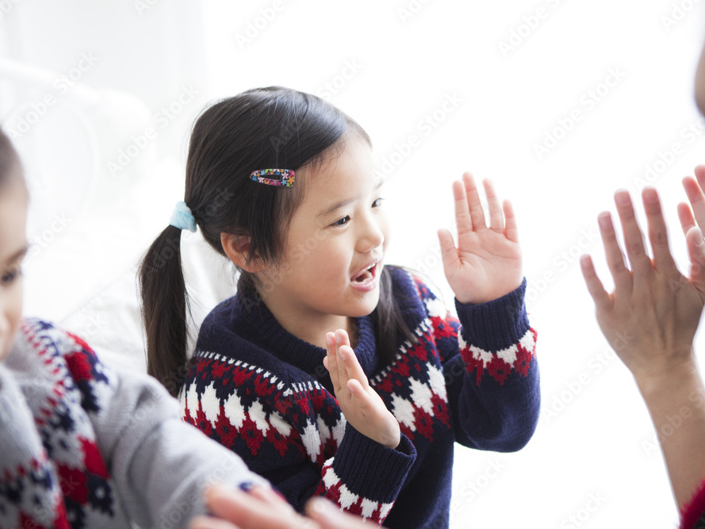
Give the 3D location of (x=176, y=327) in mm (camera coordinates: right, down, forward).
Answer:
(-277, 99, 1040)

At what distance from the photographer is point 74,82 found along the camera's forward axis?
185cm

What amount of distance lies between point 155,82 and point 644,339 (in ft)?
5.70

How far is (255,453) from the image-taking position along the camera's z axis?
87 cm

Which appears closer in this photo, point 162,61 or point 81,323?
point 81,323

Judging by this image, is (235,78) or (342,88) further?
(235,78)

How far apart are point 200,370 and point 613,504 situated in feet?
3.07

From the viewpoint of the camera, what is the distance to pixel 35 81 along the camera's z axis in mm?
1483

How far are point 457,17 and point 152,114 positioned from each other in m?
1.08

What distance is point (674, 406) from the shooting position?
80cm

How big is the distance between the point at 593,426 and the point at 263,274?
90 cm

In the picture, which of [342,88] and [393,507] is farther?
[342,88]

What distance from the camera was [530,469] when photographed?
57.7 inches

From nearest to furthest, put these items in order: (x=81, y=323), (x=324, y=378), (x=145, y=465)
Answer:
(x=145, y=465) < (x=324, y=378) < (x=81, y=323)

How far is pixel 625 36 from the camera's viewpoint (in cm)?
130

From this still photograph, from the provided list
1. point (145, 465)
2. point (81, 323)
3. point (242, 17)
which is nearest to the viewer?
point (145, 465)

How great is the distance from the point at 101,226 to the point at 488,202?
96 centimetres

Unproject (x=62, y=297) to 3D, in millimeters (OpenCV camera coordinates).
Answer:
(-566, 63, 1292)

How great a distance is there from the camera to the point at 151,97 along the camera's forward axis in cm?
210

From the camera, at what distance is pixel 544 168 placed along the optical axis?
1.43 m

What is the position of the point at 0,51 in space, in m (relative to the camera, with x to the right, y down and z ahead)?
(-0.98, -0.60, 1.85)

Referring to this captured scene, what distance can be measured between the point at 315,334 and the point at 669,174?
852 millimetres

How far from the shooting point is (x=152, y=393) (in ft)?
1.99
